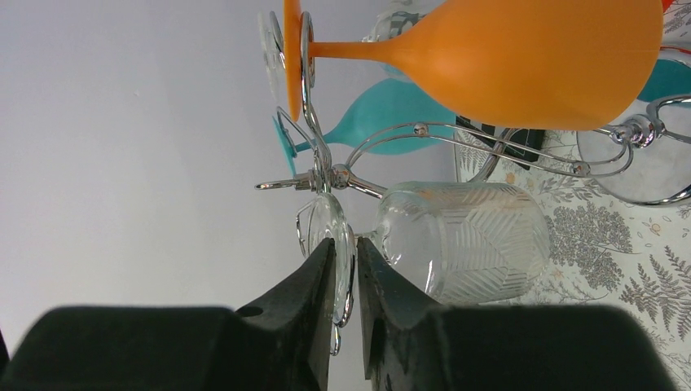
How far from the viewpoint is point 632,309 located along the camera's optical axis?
0.380 meters

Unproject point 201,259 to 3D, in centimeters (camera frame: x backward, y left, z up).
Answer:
(-71.7, 30.0, -12.2)

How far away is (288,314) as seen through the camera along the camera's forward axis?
71 mm

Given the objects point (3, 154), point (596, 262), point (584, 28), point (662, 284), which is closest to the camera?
point (584, 28)

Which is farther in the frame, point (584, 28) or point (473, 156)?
point (473, 156)

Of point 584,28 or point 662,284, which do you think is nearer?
point 584,28

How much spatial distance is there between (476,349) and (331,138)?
330mm

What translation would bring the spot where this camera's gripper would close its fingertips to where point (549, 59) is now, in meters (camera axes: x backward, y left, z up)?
(-0.011, -0.093, 0.083)

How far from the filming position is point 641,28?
0.515ft

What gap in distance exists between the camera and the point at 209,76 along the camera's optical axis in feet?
2.176

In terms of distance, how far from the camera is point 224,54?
0.662m

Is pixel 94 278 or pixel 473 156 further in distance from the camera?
pixel 94 278

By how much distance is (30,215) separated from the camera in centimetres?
64.5

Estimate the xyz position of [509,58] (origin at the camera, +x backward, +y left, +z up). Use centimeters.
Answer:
(-16.1, -7.4, 6.5)

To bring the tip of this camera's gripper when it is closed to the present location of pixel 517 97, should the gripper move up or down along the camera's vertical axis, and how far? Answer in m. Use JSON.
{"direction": "up", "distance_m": 0.068}

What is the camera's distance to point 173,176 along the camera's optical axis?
0.681 metres

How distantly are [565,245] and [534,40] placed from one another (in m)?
0.383

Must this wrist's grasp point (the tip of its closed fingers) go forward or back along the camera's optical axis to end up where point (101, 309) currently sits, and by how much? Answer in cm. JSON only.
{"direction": "back", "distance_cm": 11.5}

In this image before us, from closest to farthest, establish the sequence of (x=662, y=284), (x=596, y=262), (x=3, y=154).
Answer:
(x=662, y=284) → (x=596, y=262) → (x=3, y=154)

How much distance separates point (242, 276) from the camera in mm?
740

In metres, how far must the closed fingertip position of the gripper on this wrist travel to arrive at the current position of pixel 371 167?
0.616

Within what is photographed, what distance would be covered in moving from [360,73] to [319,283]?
2.246 ft

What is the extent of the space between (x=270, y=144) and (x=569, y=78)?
1.988 feet

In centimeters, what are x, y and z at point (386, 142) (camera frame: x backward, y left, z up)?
(-34.3, -3.7, 5.5)

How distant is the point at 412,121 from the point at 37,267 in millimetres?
765

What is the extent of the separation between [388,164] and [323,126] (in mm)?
162

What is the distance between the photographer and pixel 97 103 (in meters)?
0.634
